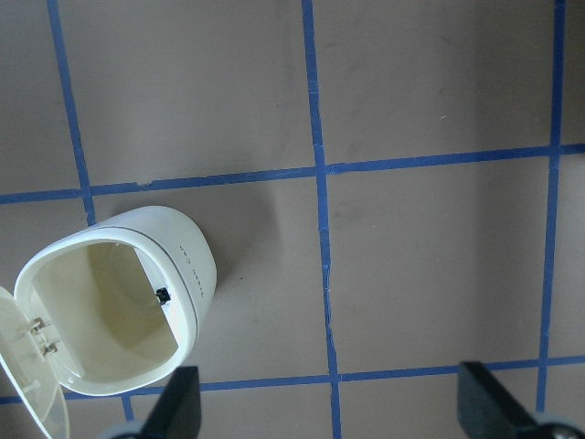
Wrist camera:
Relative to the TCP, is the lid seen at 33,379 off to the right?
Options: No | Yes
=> No
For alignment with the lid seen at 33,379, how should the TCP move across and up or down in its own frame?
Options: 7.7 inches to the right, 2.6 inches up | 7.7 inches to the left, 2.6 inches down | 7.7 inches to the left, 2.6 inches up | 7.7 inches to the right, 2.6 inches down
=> 7.7 inches to the left, 2.6 inches down
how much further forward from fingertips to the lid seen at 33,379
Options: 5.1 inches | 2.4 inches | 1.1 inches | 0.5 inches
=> 5.1 inches
